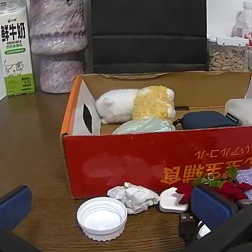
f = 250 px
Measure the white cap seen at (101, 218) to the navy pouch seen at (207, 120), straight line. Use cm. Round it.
21 cm
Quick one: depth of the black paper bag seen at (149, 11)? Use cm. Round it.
50 cm
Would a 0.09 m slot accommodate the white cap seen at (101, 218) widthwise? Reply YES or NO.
YES
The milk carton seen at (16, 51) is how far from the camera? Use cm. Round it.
55 cm
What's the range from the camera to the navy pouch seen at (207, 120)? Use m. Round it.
0.33 m
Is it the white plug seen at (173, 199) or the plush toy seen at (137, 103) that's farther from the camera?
the plush toy
